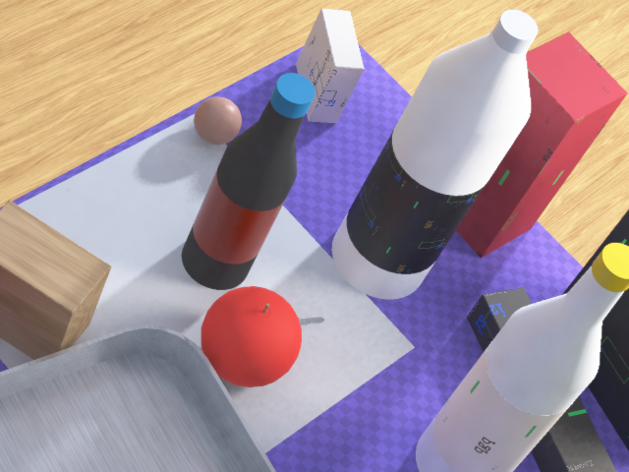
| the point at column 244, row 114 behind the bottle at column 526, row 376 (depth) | 0.32 m |
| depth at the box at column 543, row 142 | 1.37 m |
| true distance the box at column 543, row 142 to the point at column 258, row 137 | 0.27 m |
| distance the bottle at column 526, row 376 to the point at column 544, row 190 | 0.30 m |
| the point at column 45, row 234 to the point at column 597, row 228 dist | 1.80 m |
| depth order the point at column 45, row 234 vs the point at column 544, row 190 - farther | The point at column 544, row 190 |
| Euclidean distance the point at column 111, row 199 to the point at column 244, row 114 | 0.17 m |
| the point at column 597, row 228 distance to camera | 2.90 m |
